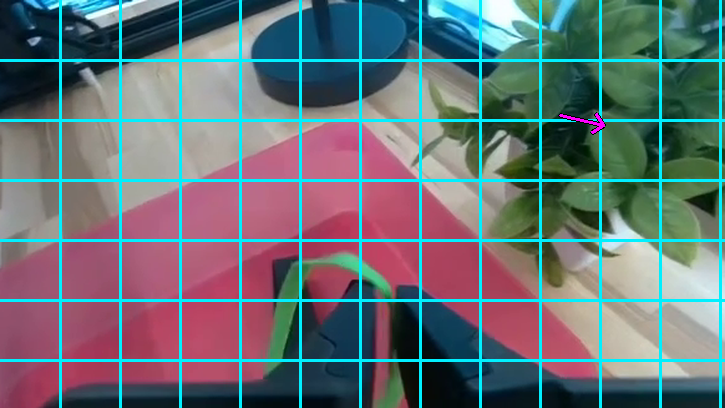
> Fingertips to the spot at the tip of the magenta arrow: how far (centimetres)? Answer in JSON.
{"estimate_cm": 9.7}
